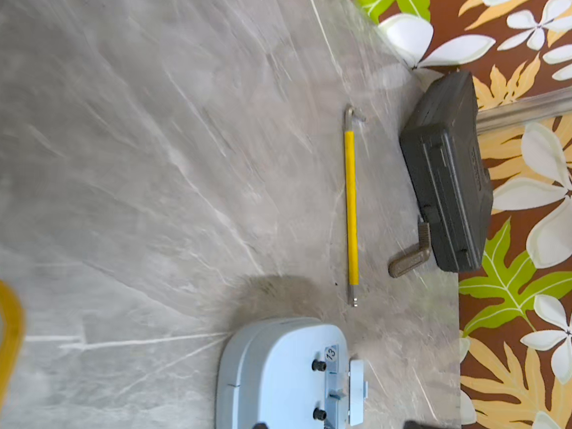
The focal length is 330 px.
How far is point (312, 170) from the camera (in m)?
0.29
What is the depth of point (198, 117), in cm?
19.9
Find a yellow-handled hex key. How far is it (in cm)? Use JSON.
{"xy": [351, 115], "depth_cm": 33.6}
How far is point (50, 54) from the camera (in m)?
0.14
